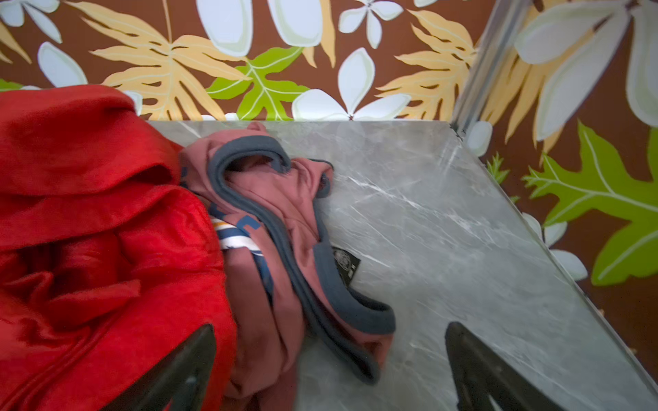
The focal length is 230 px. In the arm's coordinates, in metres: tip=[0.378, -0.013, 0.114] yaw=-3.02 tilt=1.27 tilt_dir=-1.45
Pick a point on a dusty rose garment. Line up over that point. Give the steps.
Dusty rose garment: pixel (302, 290)
Where the gripper would land: (323, 389)
Error right in the image: about -0.017 m
Error up in the image: about 0.052 m
Image right, in the arm's axes = (cos(yaw), sin(yaw)) = (cos(-3.02), sin(-3.02)) = (-0.993, -0.121)
Image up, in the arm's axes = (-sin(yaw), cos(yaw)) = (0.121, -0.993)
Move = error right * image right + error up * image up = -0.017 * (-0.993, -0.121) + 0.052 * (0.121, -0.993) = (0.023, -0.050) m
Target = tip + move = (0.378, -0.013) + (0.023, -0.050) = (0.401, -0.063) m
Distance to move = sqrt(0.023^2 + (-0.050)^2) = 0.055 m
Lined up before the move (within 0.02 m)? 0.055 >= 0.02, so no
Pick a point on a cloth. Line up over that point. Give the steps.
Cloth: pixel (113, 264)
Where the gripper would land: (323, 389)
Error right in the image: about -0.114 m
Error up in the image: about 0.037 m
Image right, in the arm's axes = (cos(yaw), sin(yaw)) = (cos(-3.02), sin(-3.02)) = (-0.993, -0.121)
Image up, in the arm's axes = (-sin(yaw), cos(yaw)) = (0.121, -0.993)
Move = error right * image right + error up * image up = -0.114 * (-0.993, -0.121) + 0.037 * (0.121, -0.993) = (0.118, -0.023) m
Target = tip + move = (0.378, -0.013) + (0.118, -0.023) = (0.496, -0.036) m
Distance to move = sqrt(0.118^2 + (-0.023)^2) = 0.120 m
Lined up before the move (within 0.02 m)? 0.120 >= 0.02, so no
